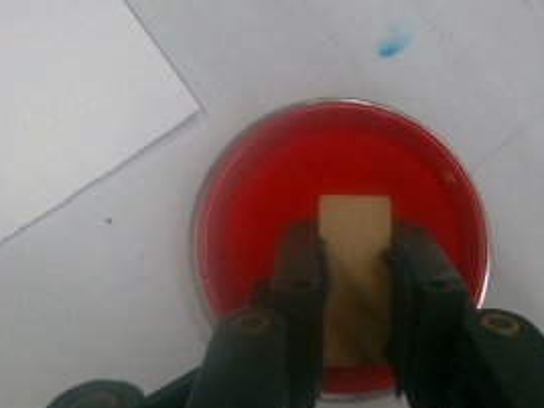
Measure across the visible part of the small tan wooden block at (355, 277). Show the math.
Actual size ≈ 3.5 cm
Opposite edges: (355, 195), (355, 364)
Size in the image = 364 − 195 = 169 px
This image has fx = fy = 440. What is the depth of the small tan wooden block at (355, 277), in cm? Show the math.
Depth = focal length × actual size ÷ size in the image = 440 × 3.5 ÷ 169 = 9.1 cm
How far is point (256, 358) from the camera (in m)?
0.064
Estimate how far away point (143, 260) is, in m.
0.121
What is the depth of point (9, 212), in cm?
11.8
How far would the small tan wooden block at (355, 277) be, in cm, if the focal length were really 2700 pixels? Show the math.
Depth = focal length × actual size ÷ size in the image = 2700 × 3.5 ÷ 169 = 55.9 cm
